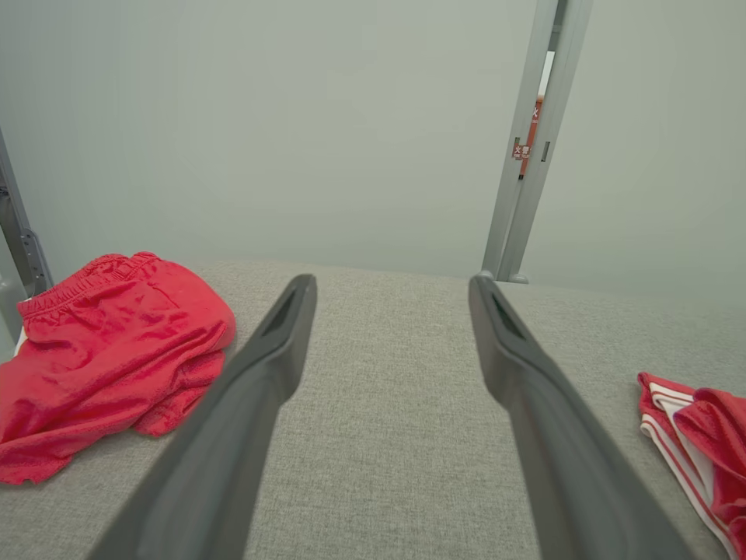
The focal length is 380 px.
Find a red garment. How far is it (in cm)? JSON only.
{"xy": [113, 370], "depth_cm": 23.0}
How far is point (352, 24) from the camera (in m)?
0.593
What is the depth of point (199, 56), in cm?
62.6
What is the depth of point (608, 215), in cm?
70.1
